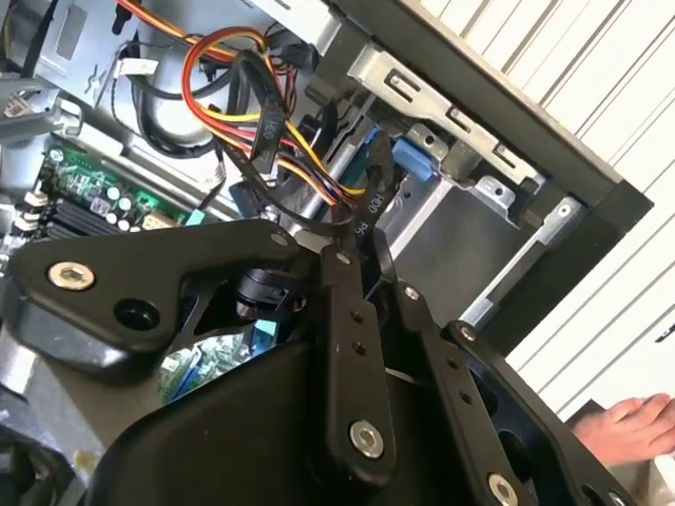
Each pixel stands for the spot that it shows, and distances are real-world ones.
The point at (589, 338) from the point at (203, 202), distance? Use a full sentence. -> The actual distance between the point at (589, 338) and the point at (203, 202) is close to 378 mm.
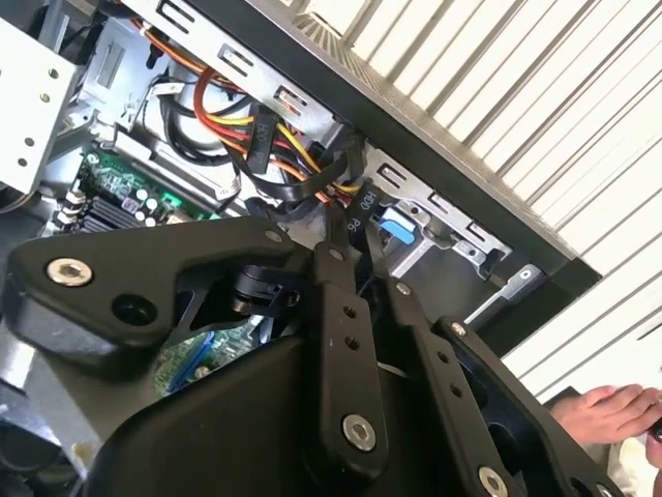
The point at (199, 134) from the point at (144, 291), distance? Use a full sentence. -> The actual distance between the point at (199, 134) and the point at (144, 291) is close to 271 mm.
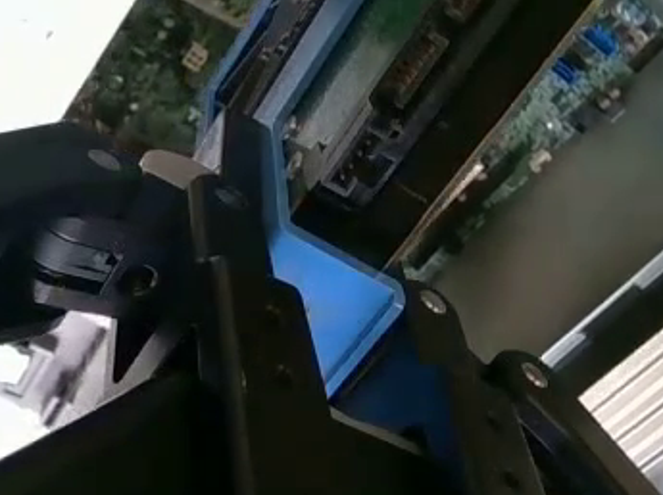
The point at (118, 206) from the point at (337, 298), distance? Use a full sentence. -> The actual distance between the point at (118, 206) and the point at (337, 298) is close to 41 mm.
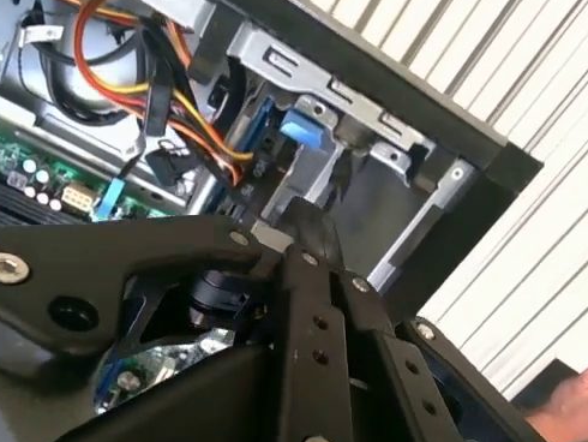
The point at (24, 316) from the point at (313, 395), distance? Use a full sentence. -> The actual distance between the point at (24, 316) and the point at (313, 395) is close to 44 mm.
